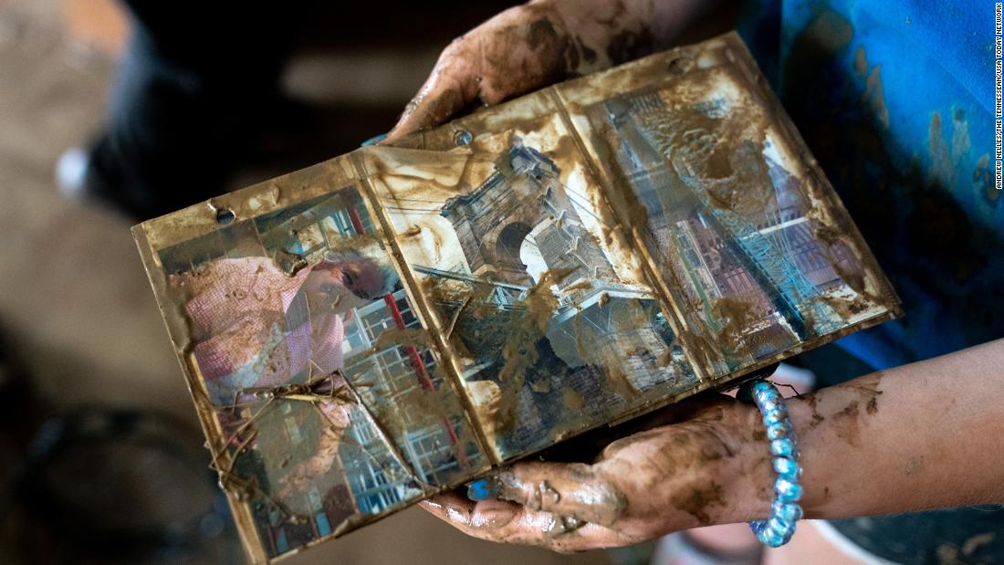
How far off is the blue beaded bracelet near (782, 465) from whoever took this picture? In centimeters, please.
It's 40.7 cm away.
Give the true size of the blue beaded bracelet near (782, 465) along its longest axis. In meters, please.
It's about 0.067 m long.
